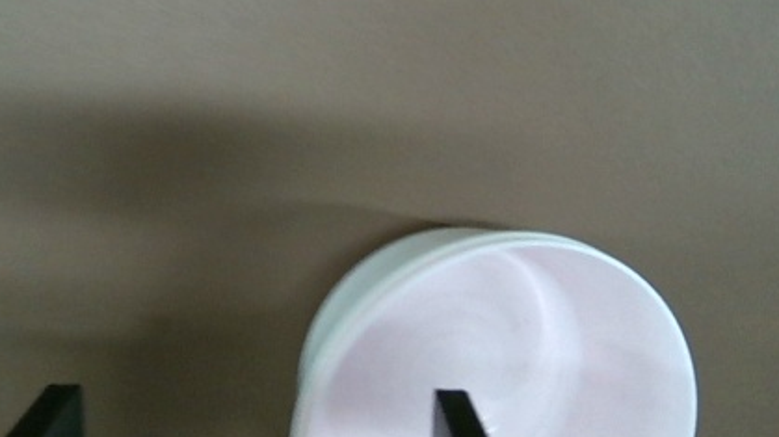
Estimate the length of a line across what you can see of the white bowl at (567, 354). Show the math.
True size ≈ 11.8 cm
Edge pixels: (293, 431), (686, 349)
Apparent size = √((686 - 293)² + (431 - 349)²) = 401 px
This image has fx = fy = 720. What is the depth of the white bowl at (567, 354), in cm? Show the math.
Depth = focal length × true size / apparent size = 720 × 11.8 / 401 = 21.2 cm
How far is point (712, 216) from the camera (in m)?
0.258
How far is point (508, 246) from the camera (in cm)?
20.8
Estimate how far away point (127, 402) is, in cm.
22.7
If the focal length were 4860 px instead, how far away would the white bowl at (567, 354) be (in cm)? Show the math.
Depth = focal length × true size / apparent size = 4860 × 11.8 / 401 = 143.0 cm
